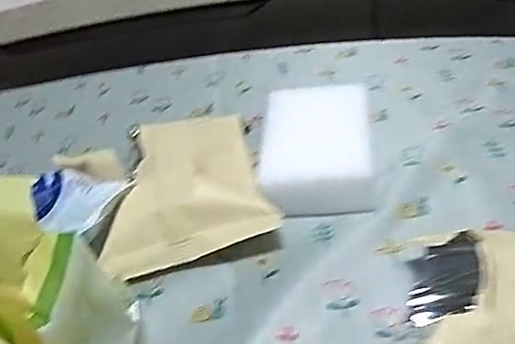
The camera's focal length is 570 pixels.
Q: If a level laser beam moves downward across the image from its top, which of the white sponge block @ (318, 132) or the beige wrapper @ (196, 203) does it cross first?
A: the white sponge block
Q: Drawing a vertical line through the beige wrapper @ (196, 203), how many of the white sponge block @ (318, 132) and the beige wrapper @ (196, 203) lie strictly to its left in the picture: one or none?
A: none
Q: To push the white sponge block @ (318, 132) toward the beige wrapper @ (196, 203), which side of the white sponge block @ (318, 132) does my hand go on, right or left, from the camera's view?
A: right
